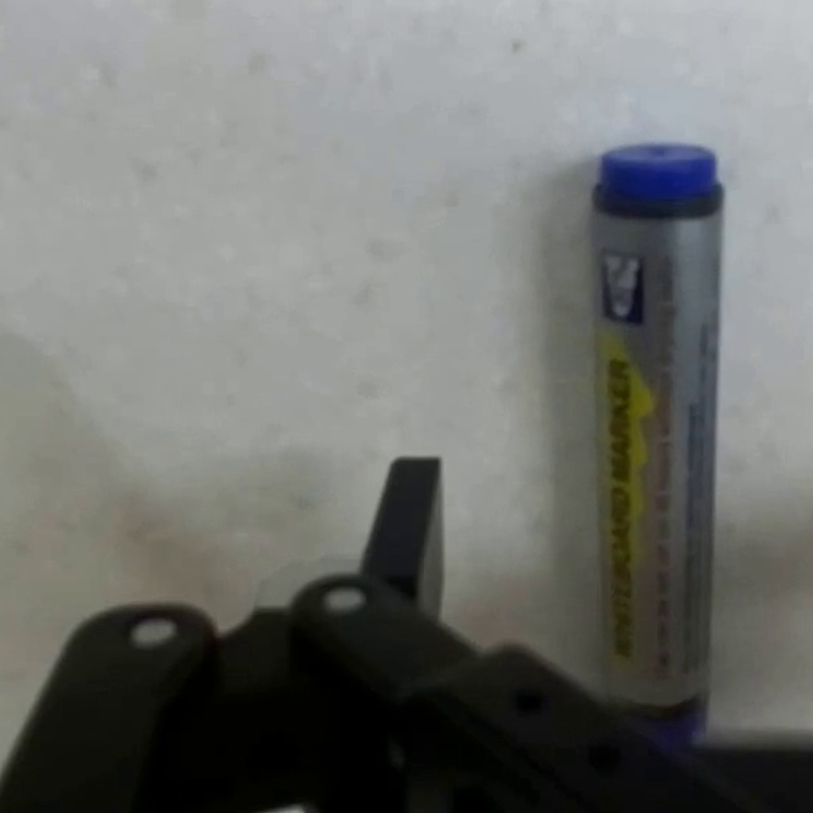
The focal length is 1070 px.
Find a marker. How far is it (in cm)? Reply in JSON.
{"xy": [654, 194], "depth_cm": 14.6}
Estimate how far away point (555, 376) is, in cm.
17.6
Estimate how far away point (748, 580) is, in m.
0.190
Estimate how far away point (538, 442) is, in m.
0.180
